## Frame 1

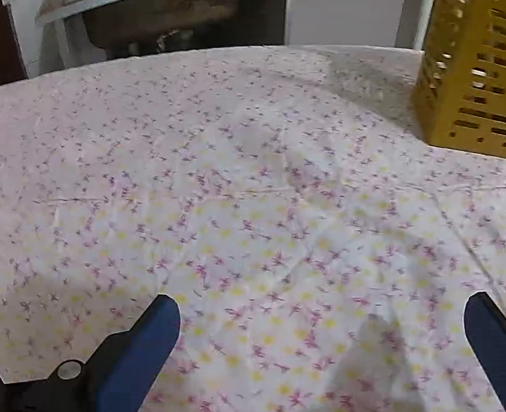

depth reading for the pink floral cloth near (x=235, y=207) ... 185 millimeters
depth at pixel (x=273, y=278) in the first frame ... 157 millimeters
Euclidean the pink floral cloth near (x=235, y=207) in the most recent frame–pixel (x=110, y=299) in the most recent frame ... 81 millimeters
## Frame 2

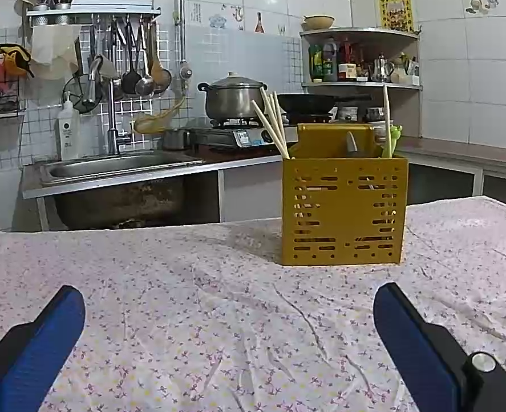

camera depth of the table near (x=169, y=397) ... 212 millimeters
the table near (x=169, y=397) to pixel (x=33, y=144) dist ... 1391 millimeters
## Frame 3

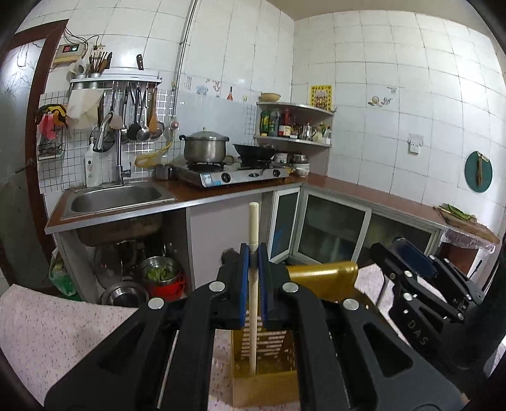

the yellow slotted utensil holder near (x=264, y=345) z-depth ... 191 millimeters
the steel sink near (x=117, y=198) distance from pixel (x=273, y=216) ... 949 millimeters
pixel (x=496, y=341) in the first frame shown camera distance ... 76 millimeters
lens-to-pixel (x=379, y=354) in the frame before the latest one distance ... 253 millimeters
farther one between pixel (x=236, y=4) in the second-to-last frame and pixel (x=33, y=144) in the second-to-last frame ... pixel (x=236, y=4) in the second-to-last frame
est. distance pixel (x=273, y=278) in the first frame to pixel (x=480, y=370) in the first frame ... 104 millimeters
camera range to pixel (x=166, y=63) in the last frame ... 981 millimeters
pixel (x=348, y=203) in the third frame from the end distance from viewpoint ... 184 millimeters
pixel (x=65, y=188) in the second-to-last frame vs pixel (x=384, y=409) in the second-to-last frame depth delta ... 651 millimeters
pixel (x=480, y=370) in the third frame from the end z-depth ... 115 millimeters
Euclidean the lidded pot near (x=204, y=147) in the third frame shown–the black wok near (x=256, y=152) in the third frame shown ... 410 millimeters
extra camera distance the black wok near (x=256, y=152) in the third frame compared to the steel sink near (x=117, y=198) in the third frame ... 474 millimeters
